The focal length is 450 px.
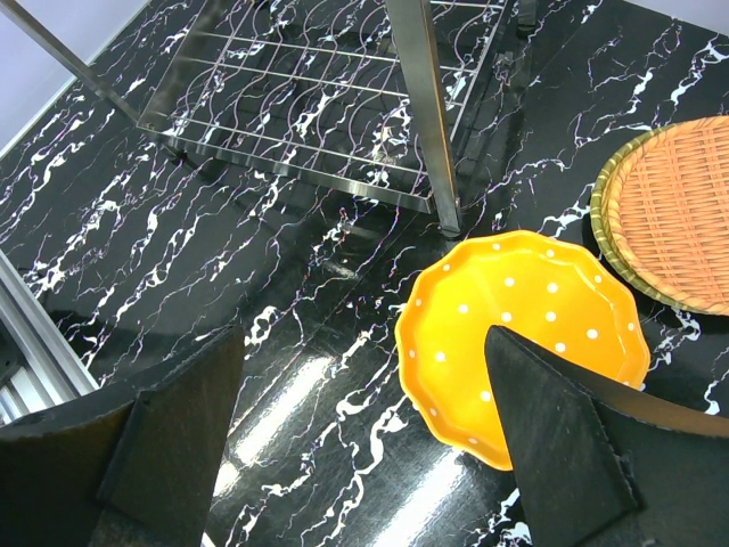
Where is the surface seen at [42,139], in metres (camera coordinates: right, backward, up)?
(-0.493, -0.667, 0.210)

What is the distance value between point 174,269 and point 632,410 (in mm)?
530

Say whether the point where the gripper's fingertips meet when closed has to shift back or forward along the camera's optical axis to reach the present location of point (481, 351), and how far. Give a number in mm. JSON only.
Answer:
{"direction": "forward", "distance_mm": 235}

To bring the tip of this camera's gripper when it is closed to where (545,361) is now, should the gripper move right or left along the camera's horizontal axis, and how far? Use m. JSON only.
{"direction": "right", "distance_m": 0.044}

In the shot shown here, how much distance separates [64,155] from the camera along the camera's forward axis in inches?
25.32

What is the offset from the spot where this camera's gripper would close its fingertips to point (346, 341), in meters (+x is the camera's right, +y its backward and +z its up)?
(-0.020, -0.296, -0.043)

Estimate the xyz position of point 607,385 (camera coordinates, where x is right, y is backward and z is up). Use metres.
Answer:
(0.049, -0.092, -0.022)

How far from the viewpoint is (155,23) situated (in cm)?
68.1

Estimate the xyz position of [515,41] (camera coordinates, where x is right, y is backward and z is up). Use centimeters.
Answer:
(16.6, -50.1, 26.8)

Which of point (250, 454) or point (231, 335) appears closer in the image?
point (231, 335)

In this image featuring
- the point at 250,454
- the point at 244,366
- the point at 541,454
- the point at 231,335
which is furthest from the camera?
the point at 244,366

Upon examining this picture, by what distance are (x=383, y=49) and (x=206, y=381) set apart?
21.01 inches

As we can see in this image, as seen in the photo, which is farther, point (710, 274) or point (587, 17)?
point (587, 17)

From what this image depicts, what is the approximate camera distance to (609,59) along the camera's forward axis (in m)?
0.46

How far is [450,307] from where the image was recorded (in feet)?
1.33

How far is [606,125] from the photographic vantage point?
44.3 cm

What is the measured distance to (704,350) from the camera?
0.36 m

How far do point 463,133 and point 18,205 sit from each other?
2.062ft

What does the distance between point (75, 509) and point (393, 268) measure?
1.309 ft

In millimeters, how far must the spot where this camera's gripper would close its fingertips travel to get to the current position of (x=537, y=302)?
274

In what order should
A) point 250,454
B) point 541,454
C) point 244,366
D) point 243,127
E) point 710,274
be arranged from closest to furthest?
1. point 541,454
2. point 710,274
3. point 250,454
4. point 244,366
5. point 243,127

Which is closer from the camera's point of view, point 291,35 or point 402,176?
point 402,176

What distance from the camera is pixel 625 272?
0.37 meters

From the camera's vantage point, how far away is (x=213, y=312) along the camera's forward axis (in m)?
0.50

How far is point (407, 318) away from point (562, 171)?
0.21m

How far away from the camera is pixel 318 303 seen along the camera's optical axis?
0.47 metres

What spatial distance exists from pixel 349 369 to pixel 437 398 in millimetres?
94
